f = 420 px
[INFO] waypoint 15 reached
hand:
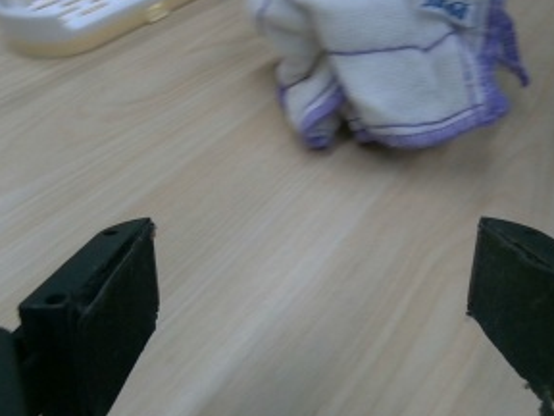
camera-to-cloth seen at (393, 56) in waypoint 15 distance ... 181 mm
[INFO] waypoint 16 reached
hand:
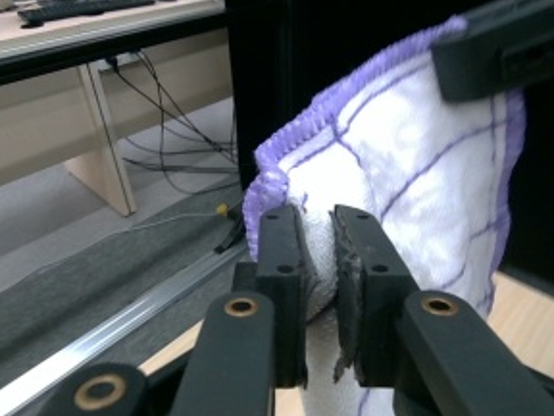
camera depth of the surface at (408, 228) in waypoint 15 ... 180 mm
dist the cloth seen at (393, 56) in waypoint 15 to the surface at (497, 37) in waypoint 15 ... 58 mm
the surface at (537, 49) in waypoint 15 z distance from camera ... 290 mm
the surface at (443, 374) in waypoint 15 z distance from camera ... 140 mm
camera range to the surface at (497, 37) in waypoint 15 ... 196 mm
